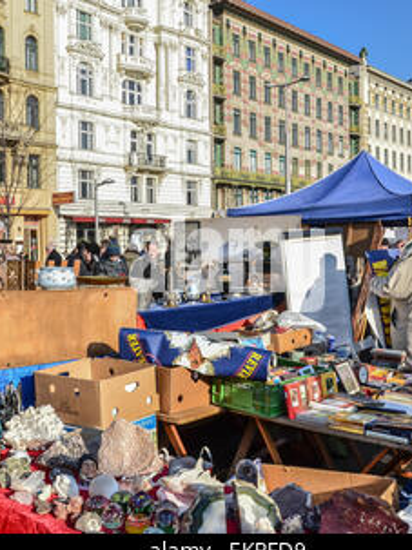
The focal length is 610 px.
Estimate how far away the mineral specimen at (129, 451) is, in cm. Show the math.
Edges: (97, 460), (161, 460)
Real size ≈ 31.7 cm
Size in the image = 161 − 97 = 64 px
Depth = focal length × real size / size in the image = 610 × 31.7 / 64 = 302.1 cm
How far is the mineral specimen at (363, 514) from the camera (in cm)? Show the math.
Edges: (318, 524), (407, 524)
Real size ≈ 33.5 cm
Size in the image = 407 − 318 = 89 px
Depth = focal length × real size / size in the image = 610 × 33.5 / 89 = 229.6 cm
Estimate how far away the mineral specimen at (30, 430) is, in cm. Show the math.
Edges: (5, 443), (59, 416)
Real size ≈ 34.6 cm
Size in the image = √((59 − 5)² + (443 − 416)²) = 60 px
Depth = focal length × real size / size in the image = 610 × 34.6 / 60 = 351.8 cm
